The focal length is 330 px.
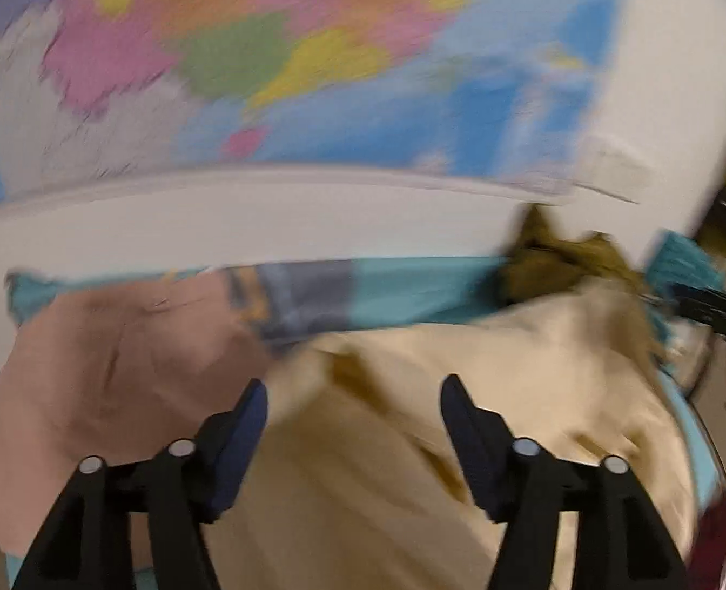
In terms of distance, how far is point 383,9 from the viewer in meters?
0.184

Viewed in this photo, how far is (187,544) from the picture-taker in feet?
0.144

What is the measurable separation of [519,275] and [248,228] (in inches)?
13.03

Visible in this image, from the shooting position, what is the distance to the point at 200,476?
6.8cm

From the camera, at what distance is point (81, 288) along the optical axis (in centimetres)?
25.0

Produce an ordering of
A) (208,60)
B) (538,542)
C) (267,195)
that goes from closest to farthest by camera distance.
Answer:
1. (538,542)
2. (208,60)
3. (267,195)

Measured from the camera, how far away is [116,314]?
216mm

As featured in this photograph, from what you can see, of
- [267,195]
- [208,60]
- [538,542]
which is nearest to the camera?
[538,542]

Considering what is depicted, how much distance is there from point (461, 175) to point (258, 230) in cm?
23.5

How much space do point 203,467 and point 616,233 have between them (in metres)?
0.807

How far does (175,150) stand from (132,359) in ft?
0.580

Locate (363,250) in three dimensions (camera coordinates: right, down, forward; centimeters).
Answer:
(0.0, -5.3, 39.4)

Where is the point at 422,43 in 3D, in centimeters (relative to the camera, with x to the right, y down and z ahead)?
(5.2, -20.7, 21.5)

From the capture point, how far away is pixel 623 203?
51.0 cm

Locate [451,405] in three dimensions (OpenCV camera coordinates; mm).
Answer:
(29, 36, 102)

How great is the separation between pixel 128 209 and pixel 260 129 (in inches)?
6.15

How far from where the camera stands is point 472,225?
0.423m

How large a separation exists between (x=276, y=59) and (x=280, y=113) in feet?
0.164

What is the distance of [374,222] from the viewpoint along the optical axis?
0.375 meters

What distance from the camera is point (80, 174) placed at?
209 millimetres

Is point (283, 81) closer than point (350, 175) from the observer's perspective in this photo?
Yes

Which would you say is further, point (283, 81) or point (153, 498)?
point (283, 81)

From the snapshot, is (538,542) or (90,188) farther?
(90,188)
